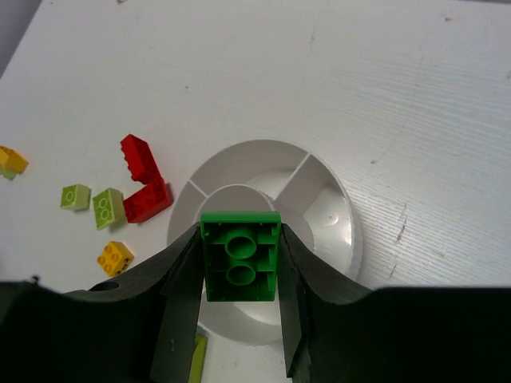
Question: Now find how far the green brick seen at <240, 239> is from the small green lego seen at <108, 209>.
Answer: About 313 millimeters.

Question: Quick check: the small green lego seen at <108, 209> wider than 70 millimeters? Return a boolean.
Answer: False

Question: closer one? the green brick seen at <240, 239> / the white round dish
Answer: The green brick is closer.

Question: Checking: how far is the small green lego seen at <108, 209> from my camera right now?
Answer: Looks like 397 millimeters.

